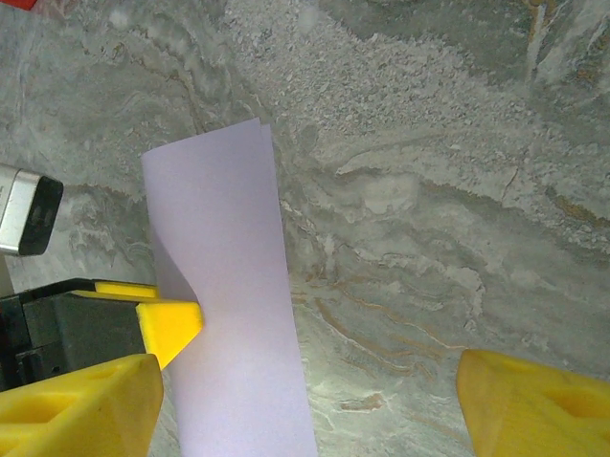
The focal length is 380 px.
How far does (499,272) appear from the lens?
12.7cm

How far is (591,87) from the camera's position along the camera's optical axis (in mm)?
109

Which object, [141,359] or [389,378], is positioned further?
[389,378]

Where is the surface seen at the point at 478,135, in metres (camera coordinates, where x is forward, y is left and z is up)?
(0.129, -0.060, 0.032)

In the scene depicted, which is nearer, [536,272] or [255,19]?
[536,272]

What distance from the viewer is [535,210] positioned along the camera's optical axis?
11.9 cm

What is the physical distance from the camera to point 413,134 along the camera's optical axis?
0.144 m

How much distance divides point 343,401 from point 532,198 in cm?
11.7

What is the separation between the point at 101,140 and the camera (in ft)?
1.060

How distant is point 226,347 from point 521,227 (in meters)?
0.171

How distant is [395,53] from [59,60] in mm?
379

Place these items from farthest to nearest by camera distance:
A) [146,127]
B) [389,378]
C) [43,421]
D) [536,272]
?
1. [146,127]
2. [389,378]
3. [536,272]
4. [43,421]

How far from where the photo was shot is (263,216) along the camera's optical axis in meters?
0.198

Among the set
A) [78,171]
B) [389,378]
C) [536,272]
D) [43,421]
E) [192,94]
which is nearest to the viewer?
[43,421]

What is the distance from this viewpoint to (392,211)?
5.96 inches

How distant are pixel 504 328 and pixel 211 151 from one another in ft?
0.583

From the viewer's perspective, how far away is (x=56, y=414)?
7.3 cm

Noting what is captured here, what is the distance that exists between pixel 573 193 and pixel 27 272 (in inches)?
22.89

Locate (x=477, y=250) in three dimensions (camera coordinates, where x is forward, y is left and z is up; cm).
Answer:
(13.1, -6.1, -0.8)

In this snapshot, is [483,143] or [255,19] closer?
[483,143]

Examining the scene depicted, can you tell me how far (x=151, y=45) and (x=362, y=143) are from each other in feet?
0.634

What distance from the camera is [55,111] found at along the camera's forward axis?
0.391 m

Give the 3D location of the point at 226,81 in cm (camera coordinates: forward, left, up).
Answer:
(21.3, 4.5, 8.4)
